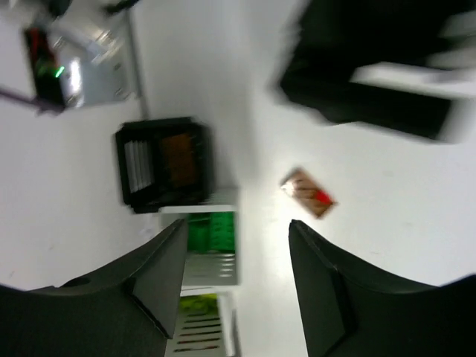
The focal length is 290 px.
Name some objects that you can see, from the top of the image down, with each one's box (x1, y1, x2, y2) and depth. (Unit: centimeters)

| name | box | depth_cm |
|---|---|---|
| black plastic crate | [115, 118, 214, 213] | 36.8 |
| white plastic basket | [159, 188, 239, 292] | 31.0 |
| white plastic basket | [165, 293, 235, 357] | 34.1 |

